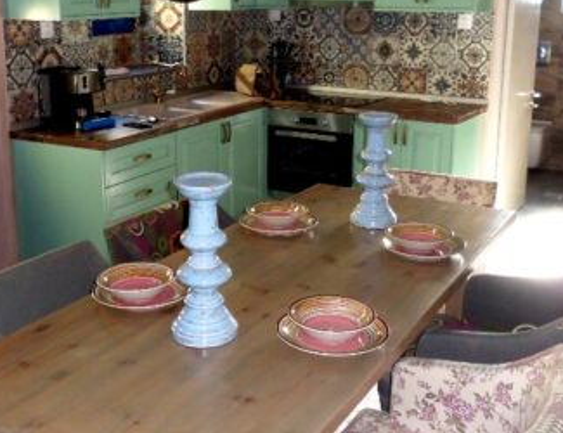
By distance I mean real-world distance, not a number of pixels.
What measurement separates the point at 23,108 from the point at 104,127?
43cm

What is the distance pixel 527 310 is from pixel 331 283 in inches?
33.4

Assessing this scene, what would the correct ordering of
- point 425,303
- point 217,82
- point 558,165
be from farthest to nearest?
point 558,165 > point 217,82 > point 425,303

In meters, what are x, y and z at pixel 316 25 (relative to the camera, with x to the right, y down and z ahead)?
(0.24, -1.35, 5.36)

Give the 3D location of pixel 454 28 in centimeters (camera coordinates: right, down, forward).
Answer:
(112, -121, 492)

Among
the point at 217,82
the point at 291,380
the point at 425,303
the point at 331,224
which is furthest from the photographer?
the point at 217,82

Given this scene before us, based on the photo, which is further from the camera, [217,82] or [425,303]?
[217,82]

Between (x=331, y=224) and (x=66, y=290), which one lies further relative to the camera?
(x=331, y=224)

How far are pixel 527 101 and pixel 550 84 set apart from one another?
186 cm

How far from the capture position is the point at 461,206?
308 centimetres

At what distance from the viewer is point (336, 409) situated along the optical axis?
1.66m

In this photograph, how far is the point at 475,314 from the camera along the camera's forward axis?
9.38 ft

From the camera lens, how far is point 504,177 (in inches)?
206

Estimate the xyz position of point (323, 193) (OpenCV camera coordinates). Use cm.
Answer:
(18, -10, 328)

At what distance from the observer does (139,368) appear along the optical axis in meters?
1.80

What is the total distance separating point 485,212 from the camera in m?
3.03

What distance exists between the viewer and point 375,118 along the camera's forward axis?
8.58ft

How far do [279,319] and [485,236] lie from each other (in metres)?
1.02

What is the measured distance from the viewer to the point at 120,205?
12.7 feet

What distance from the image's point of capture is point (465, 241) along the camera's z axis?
8.75 ft

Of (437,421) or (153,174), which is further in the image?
(153,174)

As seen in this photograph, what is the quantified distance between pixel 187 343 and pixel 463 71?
3.59 m

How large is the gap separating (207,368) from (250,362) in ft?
0.34
